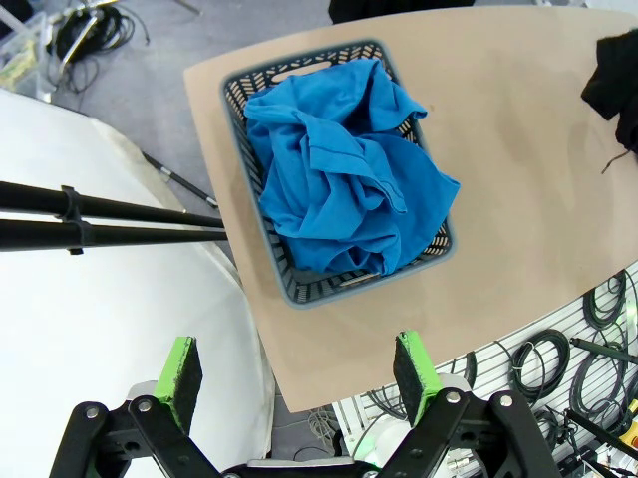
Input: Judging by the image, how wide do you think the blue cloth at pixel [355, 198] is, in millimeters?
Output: Roughly 197 millimeters.
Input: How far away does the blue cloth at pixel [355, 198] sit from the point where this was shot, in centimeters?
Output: Roughly 38.2 centimeters.
